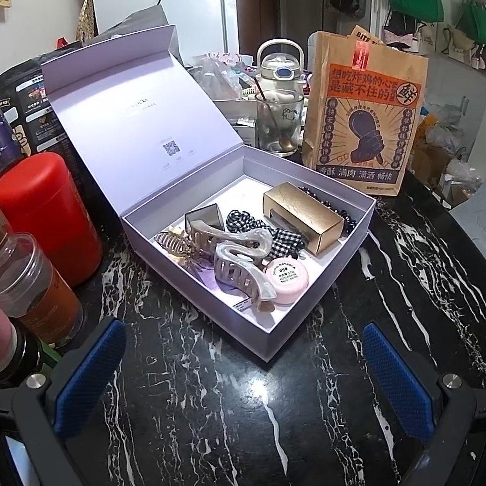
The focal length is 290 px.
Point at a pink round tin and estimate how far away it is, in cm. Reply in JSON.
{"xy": [287, 280], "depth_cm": 28.9}
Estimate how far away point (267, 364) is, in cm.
25.2
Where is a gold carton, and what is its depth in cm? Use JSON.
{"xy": [301, 217], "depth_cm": 33.1}
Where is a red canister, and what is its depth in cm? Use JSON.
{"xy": [48, 212], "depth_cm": 24.8}
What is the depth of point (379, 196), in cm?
42.4
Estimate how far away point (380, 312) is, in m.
0.28
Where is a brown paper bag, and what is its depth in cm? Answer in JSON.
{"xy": [364, 107], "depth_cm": 32.9}
